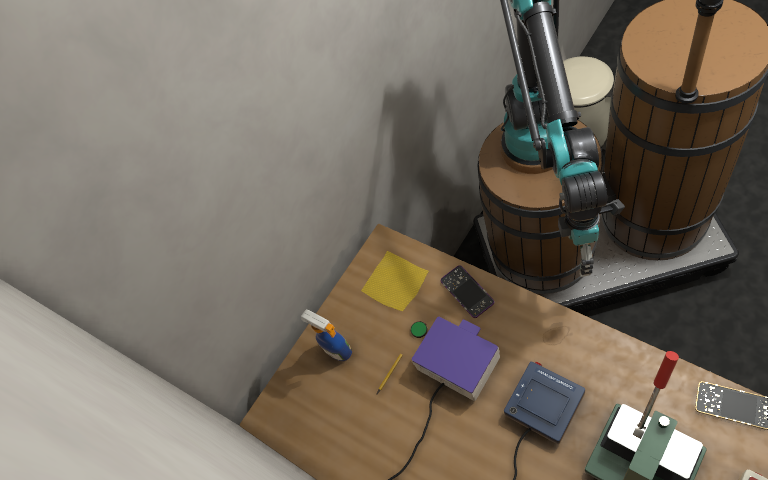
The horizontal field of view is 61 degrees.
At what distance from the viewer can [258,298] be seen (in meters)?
1.625

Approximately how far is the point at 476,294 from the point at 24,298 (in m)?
1.087

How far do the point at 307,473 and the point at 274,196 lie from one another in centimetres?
67.8

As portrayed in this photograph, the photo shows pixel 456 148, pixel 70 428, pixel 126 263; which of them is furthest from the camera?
pixel 456 148

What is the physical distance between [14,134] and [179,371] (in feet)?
2.297

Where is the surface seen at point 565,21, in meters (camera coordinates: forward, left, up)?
(2.717, -0.762, 0.918)

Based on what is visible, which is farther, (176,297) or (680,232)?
(680,232)

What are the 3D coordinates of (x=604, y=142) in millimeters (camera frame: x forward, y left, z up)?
(2734, -932, 412)

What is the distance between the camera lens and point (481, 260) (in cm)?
263.6

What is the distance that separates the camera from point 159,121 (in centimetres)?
115.9

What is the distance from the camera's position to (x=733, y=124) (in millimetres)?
1682

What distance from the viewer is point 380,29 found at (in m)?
1.620

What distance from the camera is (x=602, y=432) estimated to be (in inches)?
56.81

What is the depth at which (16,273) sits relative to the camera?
1.038 meters

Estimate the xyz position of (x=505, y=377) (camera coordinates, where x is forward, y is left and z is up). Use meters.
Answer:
(1.584, -0.297, -0.337)

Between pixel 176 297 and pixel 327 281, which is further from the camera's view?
pixel 327 281

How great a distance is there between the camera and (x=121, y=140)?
1107 millimetres

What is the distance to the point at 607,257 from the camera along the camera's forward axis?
92.36 inches

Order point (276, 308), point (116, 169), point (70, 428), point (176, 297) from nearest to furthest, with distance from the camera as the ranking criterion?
point (70, 428) < point (116, 169) < point (176, 297) < point (276, 308)

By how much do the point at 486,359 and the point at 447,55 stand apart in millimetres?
948

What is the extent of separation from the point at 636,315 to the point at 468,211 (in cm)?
74.6

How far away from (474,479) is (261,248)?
73.3 cm

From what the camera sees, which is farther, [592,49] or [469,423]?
[592,49]
